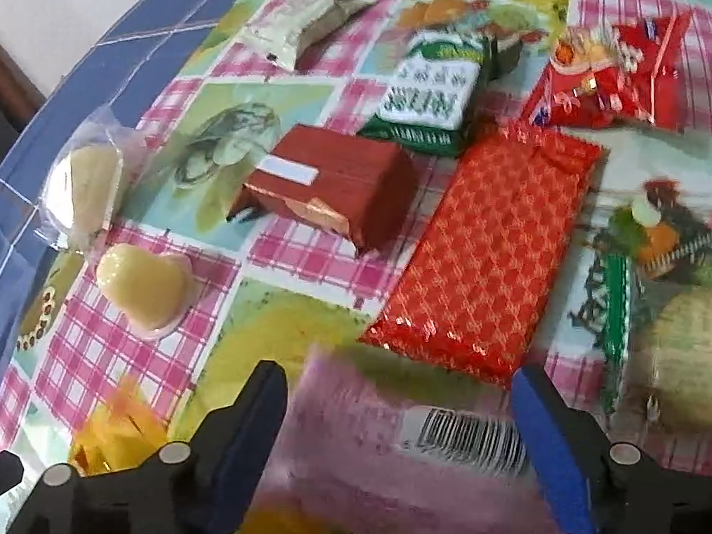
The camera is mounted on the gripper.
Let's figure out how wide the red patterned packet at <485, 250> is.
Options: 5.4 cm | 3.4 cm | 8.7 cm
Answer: 5.4 cm
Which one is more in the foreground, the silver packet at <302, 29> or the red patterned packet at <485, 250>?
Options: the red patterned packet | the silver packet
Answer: the red patterned packet
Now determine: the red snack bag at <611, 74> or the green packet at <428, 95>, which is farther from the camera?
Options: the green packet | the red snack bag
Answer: the green packet
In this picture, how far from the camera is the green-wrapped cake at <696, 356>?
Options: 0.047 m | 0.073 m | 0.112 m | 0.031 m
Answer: 0.112 m
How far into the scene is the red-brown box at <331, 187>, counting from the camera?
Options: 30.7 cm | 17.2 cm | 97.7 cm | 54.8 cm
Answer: 17.2 cm
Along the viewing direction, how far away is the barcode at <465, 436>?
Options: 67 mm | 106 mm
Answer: 106 mm
